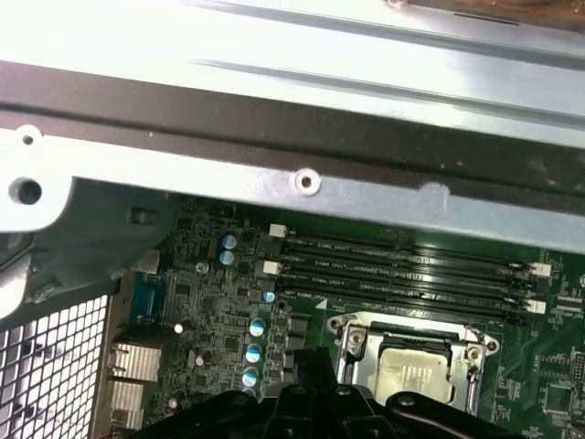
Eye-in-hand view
How far apart are pixel 293,213 and the cpu at 411,370 in real space, point to point?
about 112 millimeters
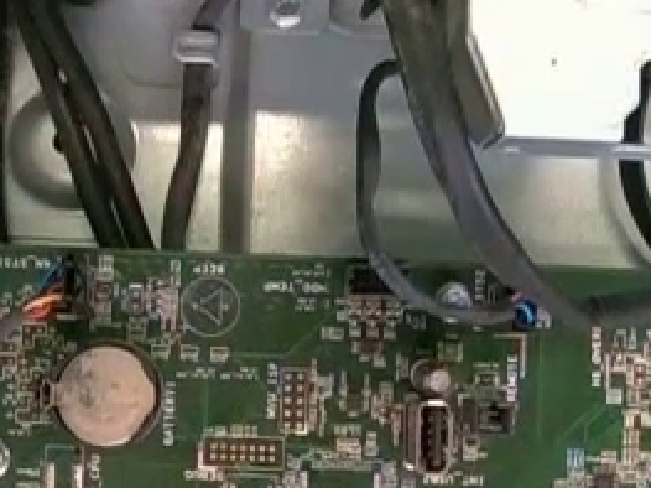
How far apart are pixel 263,147 and pixel 283,201 in real space, point to point?
about 13 millimeters
